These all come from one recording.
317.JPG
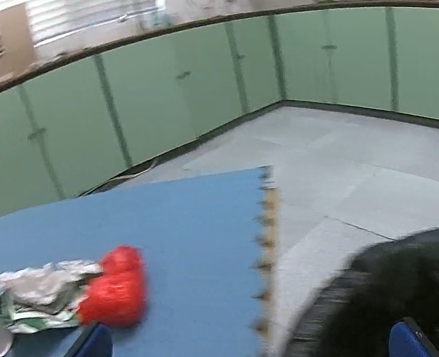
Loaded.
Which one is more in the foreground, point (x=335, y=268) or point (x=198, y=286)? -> point (x=198, y=286)
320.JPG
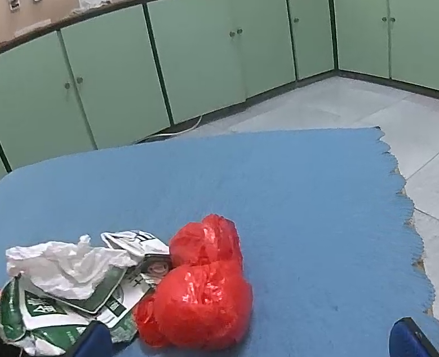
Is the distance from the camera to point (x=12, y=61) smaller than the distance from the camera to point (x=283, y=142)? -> No.
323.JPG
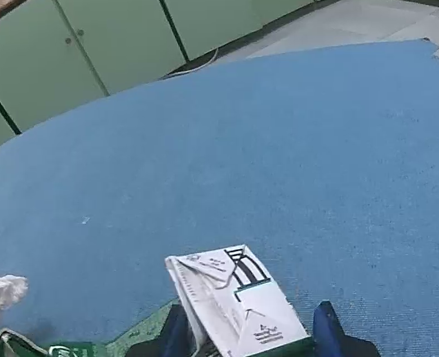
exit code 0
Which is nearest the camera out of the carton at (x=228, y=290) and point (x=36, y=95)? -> carton at (x=228, y=290)
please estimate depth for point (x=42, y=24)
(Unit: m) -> 1.256
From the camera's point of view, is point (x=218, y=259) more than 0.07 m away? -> Yes.
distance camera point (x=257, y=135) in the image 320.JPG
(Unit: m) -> 0.402
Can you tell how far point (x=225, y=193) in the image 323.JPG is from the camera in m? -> 0.182
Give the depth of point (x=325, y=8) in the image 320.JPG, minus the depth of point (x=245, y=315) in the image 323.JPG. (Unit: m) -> 2.088
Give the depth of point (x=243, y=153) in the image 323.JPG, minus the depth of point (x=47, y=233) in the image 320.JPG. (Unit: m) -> -0.111
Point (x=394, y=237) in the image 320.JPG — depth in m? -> 0.210
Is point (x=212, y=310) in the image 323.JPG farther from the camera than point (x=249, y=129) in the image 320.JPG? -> No.
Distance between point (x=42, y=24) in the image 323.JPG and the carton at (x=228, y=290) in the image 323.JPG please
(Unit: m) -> 1.556
